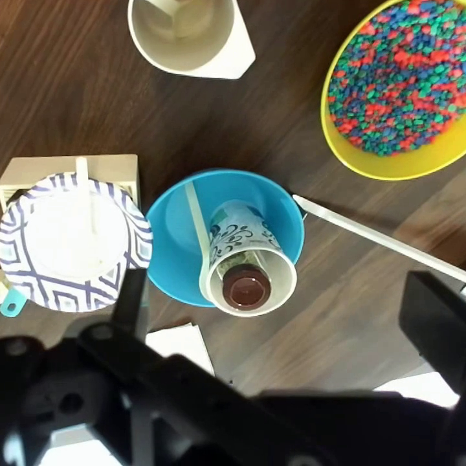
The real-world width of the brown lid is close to 1.7 inches.
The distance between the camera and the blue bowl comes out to 20.9 inches.
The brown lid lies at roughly 16.7 inches from the camera.
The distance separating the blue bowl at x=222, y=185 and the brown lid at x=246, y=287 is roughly 5.8 inches.
